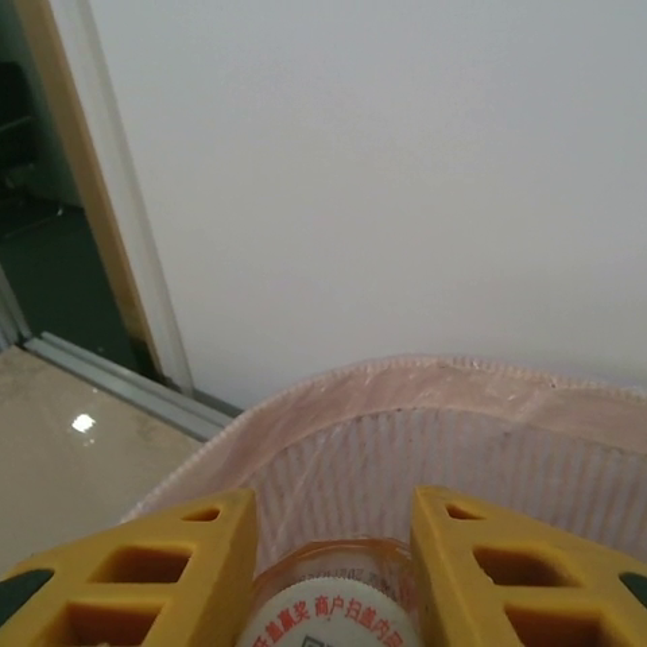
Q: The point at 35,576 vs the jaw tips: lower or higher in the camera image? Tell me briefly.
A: The point at 35,576 is lower in the camera image.
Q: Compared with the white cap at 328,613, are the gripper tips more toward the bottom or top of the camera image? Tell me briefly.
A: The gripper tips are nearer the top of the camera image than the white cap at 328,613.
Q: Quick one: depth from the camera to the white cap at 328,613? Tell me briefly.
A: About 7.4 centimetres.
